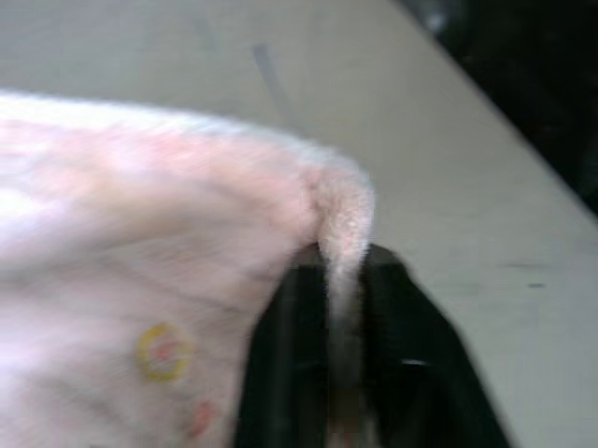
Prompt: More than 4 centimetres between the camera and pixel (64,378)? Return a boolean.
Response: true

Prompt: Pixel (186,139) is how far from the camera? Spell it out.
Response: ten centimetres

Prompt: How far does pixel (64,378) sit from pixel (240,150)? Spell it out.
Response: seven centimetres

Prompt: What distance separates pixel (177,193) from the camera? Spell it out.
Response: ten centimetres

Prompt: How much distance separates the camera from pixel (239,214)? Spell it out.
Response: ten centimetres

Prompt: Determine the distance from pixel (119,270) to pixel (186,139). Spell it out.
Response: four centimetres

